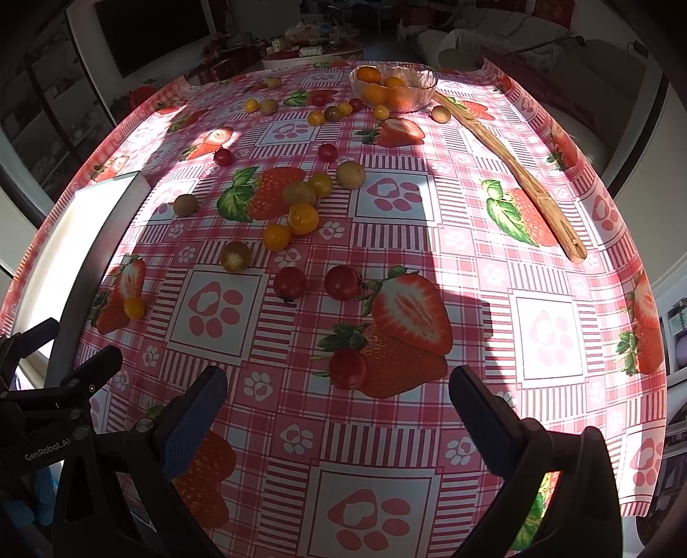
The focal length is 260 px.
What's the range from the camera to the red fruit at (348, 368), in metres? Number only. 0.136
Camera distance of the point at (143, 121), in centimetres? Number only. 37.6
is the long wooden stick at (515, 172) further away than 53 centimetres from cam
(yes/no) no
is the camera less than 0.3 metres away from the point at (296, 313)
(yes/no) yes
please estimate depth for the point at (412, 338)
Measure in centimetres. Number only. 15.6
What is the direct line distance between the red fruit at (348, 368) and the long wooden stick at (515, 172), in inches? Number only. 10.5
